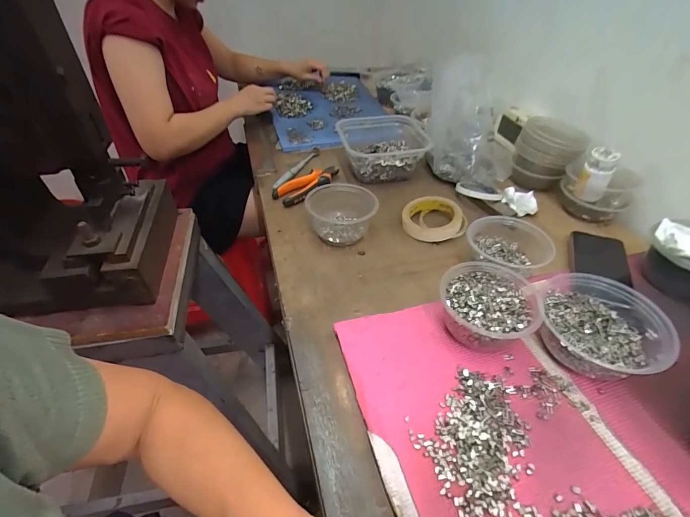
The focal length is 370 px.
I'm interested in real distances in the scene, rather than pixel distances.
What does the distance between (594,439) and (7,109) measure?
0.69 metres

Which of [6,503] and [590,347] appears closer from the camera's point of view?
[6,503]

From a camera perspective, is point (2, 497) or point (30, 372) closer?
point (2, 497)

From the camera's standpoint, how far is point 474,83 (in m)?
0.73

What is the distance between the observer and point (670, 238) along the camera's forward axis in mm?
478

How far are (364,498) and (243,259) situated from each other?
38.83 inches

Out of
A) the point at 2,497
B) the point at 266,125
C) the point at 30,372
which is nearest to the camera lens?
the point at 2,497

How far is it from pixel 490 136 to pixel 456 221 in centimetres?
25.7

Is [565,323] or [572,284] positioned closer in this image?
[565,323]

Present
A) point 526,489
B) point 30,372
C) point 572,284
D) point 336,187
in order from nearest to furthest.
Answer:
point 30,372 < point 526,489 < point 572,284 < point 336,187

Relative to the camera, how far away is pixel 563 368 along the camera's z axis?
0.43 m

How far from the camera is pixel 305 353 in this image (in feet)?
1.49

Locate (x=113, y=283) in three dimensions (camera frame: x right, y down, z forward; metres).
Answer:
(-0.324, 0.035, 0.510)

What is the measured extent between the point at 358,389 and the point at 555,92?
800 millimetres

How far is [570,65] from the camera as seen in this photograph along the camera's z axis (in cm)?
78.1

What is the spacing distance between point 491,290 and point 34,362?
436mm

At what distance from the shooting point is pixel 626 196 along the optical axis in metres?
0.61

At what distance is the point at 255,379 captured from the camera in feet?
3.87

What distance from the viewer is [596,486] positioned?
0.34 m

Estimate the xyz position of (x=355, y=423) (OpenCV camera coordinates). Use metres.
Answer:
(0.012, 0.176, 0.389)

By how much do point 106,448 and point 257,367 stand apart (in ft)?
3.00

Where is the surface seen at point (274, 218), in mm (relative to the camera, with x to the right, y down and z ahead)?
(-125, -72, 647)

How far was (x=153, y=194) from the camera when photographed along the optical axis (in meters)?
0.62
